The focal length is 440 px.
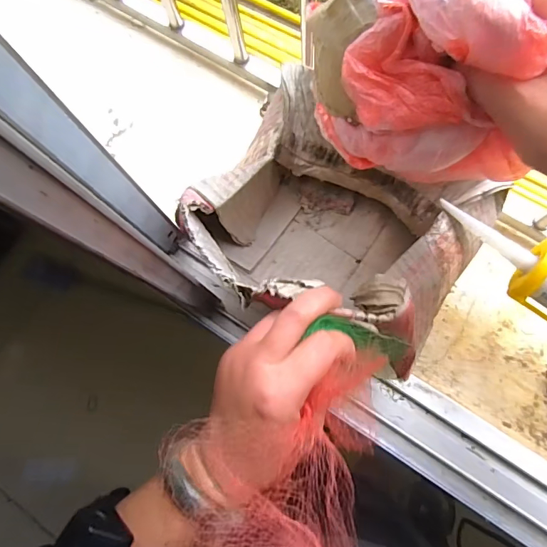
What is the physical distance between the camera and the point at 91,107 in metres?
0.53

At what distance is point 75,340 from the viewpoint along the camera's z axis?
2139 mm

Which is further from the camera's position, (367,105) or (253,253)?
(253,253)

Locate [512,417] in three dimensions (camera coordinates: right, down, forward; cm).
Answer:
(23.1, 13.8, 42.4)

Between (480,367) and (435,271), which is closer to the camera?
(435,271)

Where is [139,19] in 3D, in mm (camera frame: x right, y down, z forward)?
(-185, -354, 597)

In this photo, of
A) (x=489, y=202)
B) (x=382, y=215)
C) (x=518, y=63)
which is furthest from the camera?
(x=382, y=215)

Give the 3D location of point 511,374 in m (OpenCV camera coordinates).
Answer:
(0.238, 0.100, 0.435)

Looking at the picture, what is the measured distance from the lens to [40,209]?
0.15 meters

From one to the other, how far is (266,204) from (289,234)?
4.1 cm

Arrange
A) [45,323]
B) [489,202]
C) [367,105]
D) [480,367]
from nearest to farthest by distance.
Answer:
[367,105]
[489,202]
[480,367]
[45,323]

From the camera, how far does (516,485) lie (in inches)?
15.16

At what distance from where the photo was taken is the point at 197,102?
56.2 cm

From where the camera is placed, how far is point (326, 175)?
457mm

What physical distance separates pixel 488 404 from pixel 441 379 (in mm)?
48

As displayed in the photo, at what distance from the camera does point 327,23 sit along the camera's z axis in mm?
252

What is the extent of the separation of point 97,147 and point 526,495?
434mm

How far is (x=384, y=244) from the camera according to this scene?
18.33 inches

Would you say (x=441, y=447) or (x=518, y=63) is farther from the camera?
(x=441, y=447)

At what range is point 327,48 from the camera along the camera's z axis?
0.847ft

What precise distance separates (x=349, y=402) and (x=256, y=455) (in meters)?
0.15

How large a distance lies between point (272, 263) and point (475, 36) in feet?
0.97

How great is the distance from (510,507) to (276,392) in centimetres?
25.5
